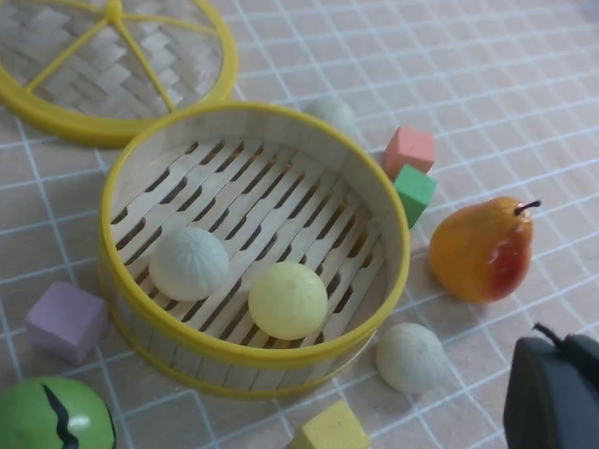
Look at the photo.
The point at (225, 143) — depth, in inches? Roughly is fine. Approximately 20 inches
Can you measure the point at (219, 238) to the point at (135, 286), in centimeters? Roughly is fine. Approximately 10 centimeters
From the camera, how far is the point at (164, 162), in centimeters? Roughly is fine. Approximately 47 centimeters
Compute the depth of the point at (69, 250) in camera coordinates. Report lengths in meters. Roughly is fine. Approximately 0.44 meters
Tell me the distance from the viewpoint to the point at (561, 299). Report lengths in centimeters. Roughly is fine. Approximately 54 centimeters
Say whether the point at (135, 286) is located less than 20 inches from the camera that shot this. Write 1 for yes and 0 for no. 1
